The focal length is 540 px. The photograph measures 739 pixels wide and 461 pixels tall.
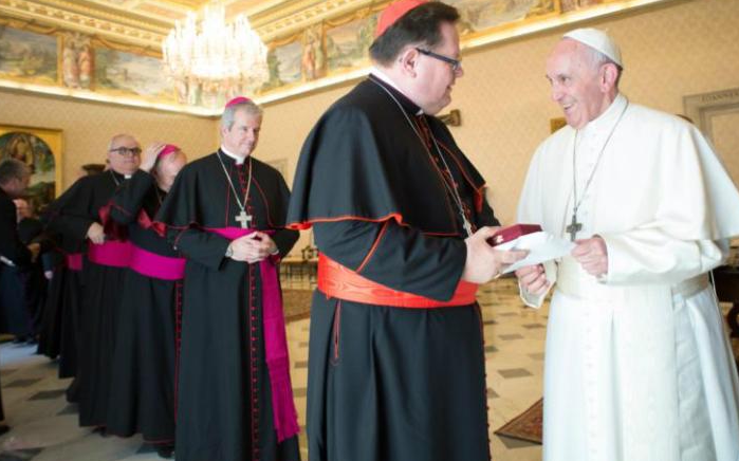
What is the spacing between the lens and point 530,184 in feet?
8.03

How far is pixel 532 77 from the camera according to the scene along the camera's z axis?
9916 millimetres

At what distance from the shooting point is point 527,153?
10.1 meters

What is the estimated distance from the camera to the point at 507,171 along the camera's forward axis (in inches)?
407

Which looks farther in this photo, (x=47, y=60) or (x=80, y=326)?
(x=47, y=60)

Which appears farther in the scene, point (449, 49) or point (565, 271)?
point (565, 271)

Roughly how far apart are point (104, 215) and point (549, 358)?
10.4 ft

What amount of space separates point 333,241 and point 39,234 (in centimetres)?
574

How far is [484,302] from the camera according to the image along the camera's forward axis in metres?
8.66

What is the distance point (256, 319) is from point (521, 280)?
5.08ft

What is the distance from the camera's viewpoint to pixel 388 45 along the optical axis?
1781mm

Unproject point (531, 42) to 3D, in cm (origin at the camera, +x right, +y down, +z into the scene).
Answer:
(295, -343, 984)

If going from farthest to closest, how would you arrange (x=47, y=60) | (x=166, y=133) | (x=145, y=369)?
(x=166, y=133) > (x=47, y=60) > (x=145, y=369)

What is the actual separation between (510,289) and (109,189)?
7571 millimetres

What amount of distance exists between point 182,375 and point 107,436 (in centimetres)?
127

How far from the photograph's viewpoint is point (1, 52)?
11343mm

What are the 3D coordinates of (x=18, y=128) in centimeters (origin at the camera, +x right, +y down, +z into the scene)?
(-758, -220, 1151)

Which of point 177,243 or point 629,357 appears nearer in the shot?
point 629,357

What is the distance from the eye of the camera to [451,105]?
11.0 m

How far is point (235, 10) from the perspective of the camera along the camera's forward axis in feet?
40.1

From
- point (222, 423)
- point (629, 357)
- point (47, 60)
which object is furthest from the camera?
point (47, 60)

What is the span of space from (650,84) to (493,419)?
7.15m

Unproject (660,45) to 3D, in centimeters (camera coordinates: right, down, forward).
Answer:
(463, -294, 862)
